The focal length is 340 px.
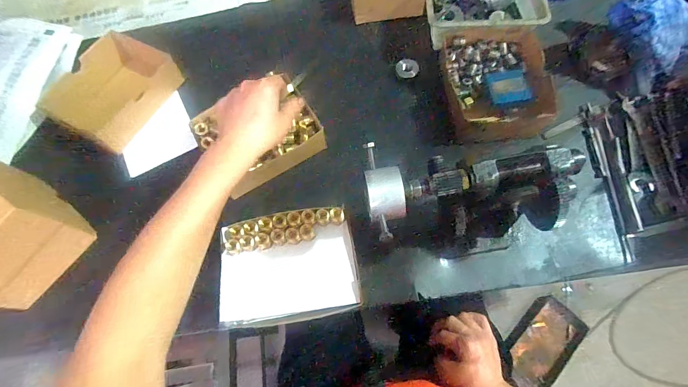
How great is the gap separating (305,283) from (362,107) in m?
0.31

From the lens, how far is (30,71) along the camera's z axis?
1.701 ft

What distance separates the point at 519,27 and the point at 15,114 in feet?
2.45

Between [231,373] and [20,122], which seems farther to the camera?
[231,373]

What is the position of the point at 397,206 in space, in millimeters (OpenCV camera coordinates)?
(46, 11, 292)

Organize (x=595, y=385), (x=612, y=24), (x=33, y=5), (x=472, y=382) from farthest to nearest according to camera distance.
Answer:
(x=595, y=385) → (x=33, y=5) → (x=612, y=24) → (x=472, y=382)

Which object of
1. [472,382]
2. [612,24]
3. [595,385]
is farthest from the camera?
[595,385]

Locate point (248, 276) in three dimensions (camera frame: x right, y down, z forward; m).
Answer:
(-0.111, 0.096, 0.401)

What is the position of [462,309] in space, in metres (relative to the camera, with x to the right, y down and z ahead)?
(0.183, 0.180, 0.532)

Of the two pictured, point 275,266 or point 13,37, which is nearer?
point 275,266

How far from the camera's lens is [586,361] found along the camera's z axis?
2.971 feet

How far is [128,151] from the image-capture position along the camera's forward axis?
1.715 ft

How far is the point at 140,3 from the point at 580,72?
0.77m

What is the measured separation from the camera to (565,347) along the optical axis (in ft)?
3.05

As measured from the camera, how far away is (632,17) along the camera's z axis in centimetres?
48.0

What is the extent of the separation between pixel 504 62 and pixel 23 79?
723 mm

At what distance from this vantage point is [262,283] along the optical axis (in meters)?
0.40

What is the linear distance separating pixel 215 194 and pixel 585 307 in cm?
105.2

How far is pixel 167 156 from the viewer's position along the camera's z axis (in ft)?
1.78

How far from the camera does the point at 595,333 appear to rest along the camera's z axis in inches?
36.20

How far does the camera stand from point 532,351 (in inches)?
36.72

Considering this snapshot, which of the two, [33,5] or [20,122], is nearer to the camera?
[20,122]

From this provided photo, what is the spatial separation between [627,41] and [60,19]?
0.94m
